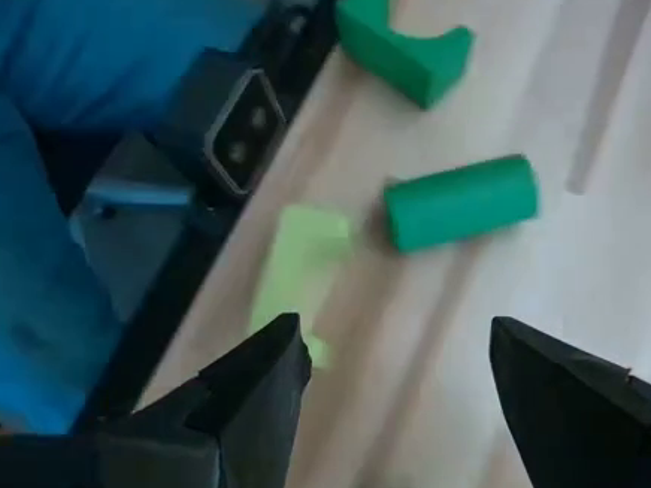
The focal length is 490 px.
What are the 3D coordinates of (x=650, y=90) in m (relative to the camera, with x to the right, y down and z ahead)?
(0.158, -0.075, 0.226)

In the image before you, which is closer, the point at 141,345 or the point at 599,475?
the point at 599,475

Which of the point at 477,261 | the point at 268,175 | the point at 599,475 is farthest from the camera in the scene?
the point at 268,175

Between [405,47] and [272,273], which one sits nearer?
[272,273]

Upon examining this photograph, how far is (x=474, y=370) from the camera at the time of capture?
7.77 inches

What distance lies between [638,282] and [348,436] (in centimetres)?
13.9

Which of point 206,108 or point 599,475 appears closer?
point 599,475

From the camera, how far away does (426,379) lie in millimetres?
199

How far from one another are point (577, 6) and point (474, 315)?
0.567 ft

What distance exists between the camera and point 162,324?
8.61 inches

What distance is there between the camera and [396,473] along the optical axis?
18.9 centimetres

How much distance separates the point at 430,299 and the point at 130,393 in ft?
0.44

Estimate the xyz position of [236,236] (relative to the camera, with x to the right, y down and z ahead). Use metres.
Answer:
(-0.040, -0.003, 0.228)

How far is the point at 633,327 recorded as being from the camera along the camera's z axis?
0.638ft

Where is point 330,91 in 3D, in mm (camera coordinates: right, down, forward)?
(3, -77, 246)

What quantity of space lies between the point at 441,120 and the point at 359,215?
6.3cm

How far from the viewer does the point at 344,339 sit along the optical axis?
8.19 inches

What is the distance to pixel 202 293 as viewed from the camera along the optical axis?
222 millimetres

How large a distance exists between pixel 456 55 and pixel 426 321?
0.392 feet

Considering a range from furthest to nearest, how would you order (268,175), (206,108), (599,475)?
(268,175), (206,108), (599,475)

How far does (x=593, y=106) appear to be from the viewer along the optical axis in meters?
0.23

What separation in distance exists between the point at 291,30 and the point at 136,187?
109mm

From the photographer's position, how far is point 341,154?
0.23 m
